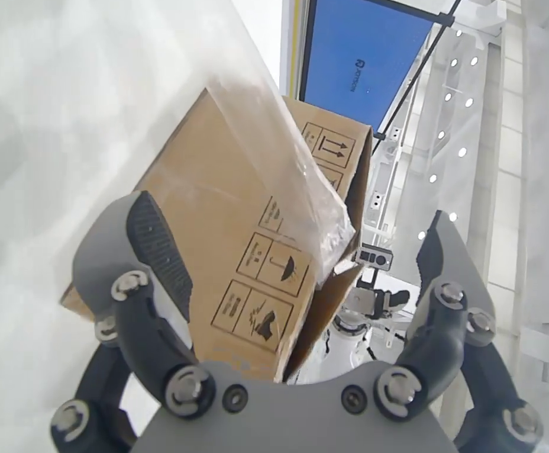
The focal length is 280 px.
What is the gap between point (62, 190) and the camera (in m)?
0.174

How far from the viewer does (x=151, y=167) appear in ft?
0.788

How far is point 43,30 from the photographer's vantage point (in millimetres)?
122

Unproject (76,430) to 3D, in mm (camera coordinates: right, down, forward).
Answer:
(-45, 46, 68)

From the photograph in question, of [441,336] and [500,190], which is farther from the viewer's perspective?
[500,190]

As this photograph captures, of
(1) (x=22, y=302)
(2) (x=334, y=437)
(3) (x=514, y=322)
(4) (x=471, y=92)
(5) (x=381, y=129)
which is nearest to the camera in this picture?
(2) (x=334, y=437)

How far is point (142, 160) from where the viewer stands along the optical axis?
0.766 feet

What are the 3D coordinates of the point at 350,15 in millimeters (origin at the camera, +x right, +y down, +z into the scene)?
(601, -1694, 2047)

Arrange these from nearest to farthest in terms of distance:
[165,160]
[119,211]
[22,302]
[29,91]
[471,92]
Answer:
1. [119,211]
2. [29,91]
3. [22,302]
4. [165,160]
5. [471,92]

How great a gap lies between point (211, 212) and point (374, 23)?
2.551 m

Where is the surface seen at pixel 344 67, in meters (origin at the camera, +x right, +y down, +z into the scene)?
(0.658, -1.510, 2.510)

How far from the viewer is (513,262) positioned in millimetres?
4740

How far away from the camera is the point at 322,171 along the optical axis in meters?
0.239

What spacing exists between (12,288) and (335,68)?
2.951 meters

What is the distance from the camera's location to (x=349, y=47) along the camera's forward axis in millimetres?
2295

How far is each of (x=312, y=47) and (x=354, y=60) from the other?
41.3 centimetres

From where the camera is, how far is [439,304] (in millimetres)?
78

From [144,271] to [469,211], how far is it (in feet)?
21.972

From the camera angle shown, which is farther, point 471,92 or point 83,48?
point 471,92

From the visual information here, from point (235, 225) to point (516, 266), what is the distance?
6331mm

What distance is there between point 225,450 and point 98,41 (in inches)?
7.67

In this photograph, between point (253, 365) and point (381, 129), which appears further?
point (381, 129)

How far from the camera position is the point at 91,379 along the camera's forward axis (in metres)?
0.079
